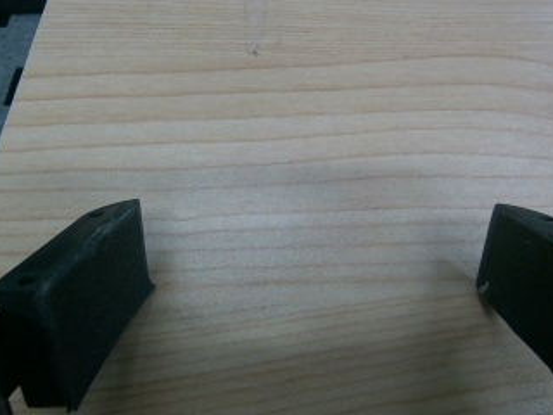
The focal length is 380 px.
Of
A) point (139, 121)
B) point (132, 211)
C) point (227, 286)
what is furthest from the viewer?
point (139, 121)

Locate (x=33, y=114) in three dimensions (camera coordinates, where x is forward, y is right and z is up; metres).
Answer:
(0.127, -0.082, 0.031)

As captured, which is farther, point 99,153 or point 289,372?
point 99,153

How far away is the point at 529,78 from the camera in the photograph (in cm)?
13.4

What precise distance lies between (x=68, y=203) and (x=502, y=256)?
0.119 m

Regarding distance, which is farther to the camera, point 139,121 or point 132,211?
point 139,121

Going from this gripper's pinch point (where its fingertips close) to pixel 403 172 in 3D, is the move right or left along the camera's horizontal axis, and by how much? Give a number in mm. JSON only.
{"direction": "right", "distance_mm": 31}

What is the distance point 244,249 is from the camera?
108 millimetres

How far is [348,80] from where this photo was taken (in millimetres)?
135

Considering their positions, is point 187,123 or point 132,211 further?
point 187,123

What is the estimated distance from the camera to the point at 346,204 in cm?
11.5

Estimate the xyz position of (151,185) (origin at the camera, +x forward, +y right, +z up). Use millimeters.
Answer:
(117, -39, 7)

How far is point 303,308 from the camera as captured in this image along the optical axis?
0.332 feet

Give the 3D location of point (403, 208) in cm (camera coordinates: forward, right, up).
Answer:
(11.5, 3.9, 0.0)

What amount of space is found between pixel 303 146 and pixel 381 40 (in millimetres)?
56

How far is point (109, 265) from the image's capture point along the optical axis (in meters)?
0.074

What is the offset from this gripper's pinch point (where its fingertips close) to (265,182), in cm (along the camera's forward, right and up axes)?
(0.4, -1.4, 1.5)

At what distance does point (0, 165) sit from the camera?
11.8 cm

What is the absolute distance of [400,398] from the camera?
92 millimetres

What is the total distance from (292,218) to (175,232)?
0.035 m

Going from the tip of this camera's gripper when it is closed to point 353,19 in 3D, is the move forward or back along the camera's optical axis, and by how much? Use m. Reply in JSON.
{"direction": "forward", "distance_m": 0.033}

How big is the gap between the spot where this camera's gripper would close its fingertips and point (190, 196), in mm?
38

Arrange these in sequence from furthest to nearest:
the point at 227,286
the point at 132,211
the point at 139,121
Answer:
the point at 139,121
the point at 227,286
the point at 132,211

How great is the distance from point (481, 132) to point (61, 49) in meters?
0.154

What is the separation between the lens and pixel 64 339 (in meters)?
0.062

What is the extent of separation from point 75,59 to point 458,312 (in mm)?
153

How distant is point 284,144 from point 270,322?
2.24 inches
